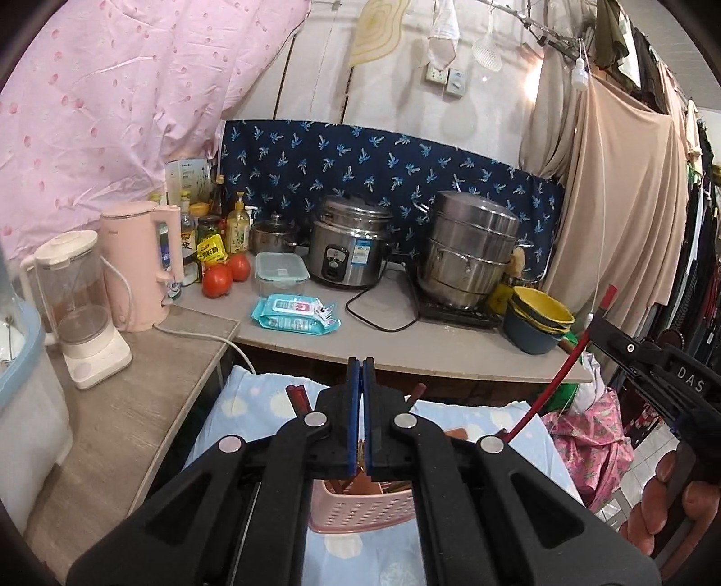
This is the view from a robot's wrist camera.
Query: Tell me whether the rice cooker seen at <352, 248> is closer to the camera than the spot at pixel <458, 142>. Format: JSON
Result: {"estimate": true}
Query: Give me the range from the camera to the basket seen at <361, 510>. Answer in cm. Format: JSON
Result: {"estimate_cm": 22.1}
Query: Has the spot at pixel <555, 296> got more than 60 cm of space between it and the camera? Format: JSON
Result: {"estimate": true}
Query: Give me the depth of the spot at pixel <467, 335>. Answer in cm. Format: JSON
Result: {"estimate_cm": 75.6}
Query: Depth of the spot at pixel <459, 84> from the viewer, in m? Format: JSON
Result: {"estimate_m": 0.847}
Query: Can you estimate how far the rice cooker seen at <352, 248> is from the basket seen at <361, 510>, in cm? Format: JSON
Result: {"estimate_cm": 65.8}
